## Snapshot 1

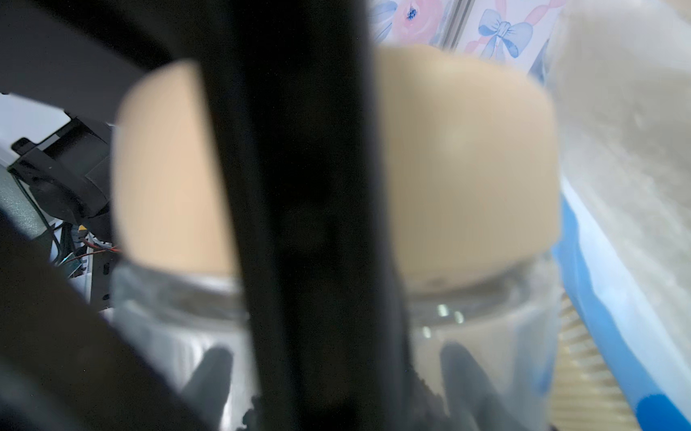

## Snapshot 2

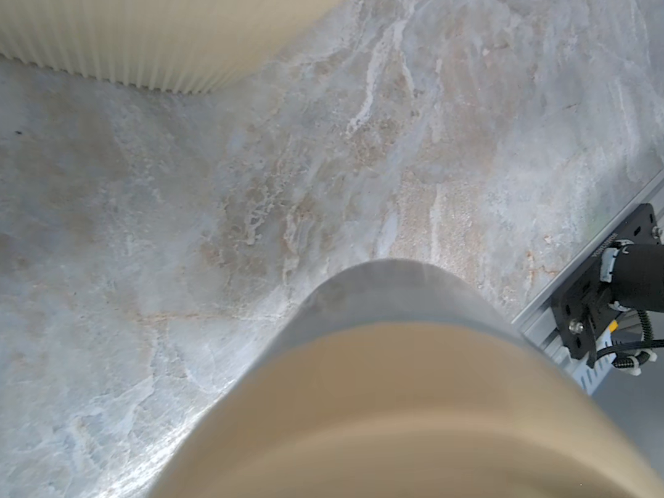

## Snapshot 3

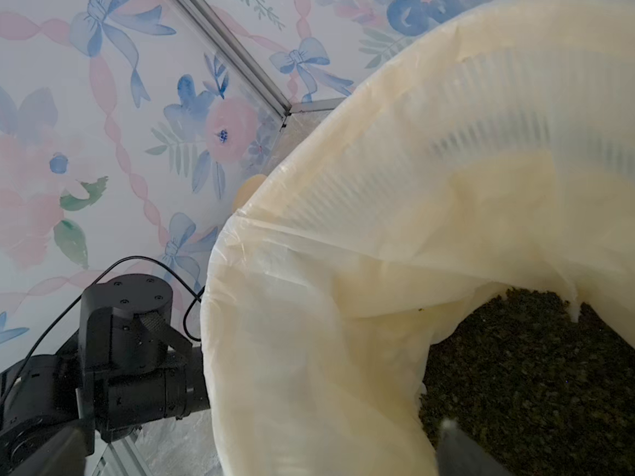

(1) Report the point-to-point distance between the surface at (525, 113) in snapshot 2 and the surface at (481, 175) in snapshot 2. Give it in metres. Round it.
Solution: 0.08
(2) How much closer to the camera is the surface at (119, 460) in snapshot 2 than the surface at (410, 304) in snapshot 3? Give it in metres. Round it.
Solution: 0.13
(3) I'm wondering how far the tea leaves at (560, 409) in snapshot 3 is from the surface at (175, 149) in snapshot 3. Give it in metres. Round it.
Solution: 0.67
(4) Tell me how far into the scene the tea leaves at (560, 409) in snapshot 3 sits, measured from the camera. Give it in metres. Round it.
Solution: 0.33
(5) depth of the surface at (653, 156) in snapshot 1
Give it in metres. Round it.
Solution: 0.09
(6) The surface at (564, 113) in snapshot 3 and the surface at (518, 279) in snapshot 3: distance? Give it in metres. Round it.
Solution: 0.20
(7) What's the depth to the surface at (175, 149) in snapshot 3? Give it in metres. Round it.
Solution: 0.69
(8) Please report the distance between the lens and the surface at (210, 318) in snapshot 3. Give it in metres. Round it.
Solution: 0.22
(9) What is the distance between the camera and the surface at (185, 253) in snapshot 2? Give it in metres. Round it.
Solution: 0.23
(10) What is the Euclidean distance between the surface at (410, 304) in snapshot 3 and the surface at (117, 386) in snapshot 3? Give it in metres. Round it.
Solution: 0.26
